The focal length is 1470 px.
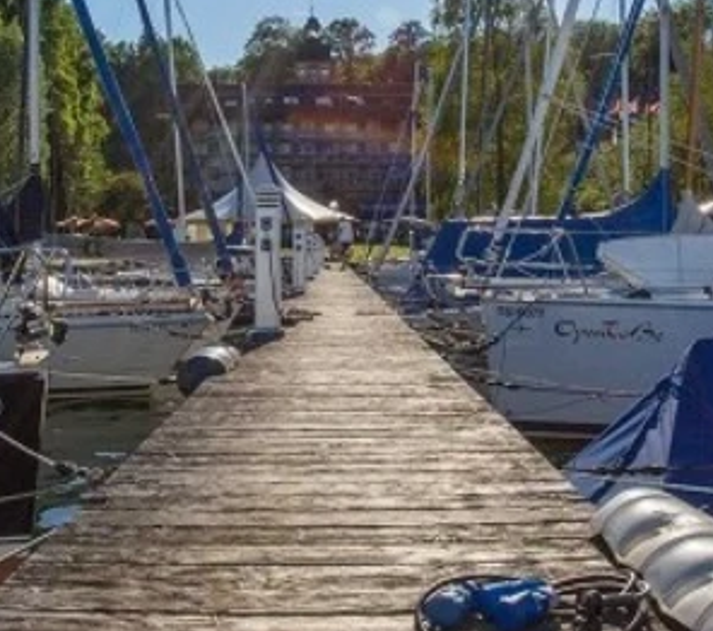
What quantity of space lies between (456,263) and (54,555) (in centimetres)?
2220

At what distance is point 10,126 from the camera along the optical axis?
48.6m

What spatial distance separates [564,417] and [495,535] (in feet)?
34.0

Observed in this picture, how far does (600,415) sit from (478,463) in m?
8.51

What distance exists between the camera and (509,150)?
4507 centimetres

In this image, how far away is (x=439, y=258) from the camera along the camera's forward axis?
2891 centimetres

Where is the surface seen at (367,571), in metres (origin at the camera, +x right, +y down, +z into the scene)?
(0.04, 0.92, 5.31)

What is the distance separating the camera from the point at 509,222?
22085 mm

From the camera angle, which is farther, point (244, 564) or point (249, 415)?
point (249, 415)

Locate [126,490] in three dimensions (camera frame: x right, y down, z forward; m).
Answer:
(-1.07, 0.81, 6.85)

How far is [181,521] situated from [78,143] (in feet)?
188

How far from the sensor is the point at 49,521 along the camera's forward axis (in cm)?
1212

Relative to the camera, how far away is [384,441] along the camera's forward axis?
27.7 ft

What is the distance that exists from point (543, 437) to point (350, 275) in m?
16.7

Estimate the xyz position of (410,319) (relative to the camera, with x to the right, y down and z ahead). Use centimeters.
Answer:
(77, 5, 2093)

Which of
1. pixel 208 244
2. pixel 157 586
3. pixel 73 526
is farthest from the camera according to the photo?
pixel 208 244

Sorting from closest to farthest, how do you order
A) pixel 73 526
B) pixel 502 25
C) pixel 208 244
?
pixel 73 526, pixel 208 244, pixel 502 25

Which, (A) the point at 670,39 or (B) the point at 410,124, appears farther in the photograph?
(B) the point at 410,124

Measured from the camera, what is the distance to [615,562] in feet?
17.4

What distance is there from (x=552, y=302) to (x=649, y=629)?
11787 mm

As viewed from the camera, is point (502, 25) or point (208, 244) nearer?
point (208, 244)

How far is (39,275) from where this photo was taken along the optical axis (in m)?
13.8

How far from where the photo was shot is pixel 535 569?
5.30 metres
